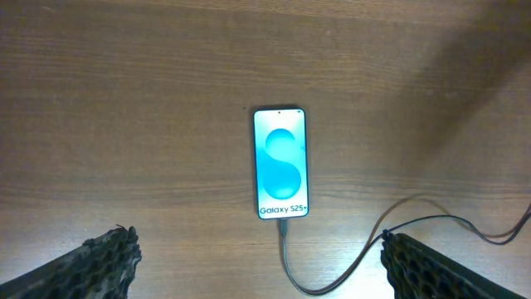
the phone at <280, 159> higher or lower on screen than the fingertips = higher
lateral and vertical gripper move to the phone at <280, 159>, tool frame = 2 cm right; 11 cm down
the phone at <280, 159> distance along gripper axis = 27 cm
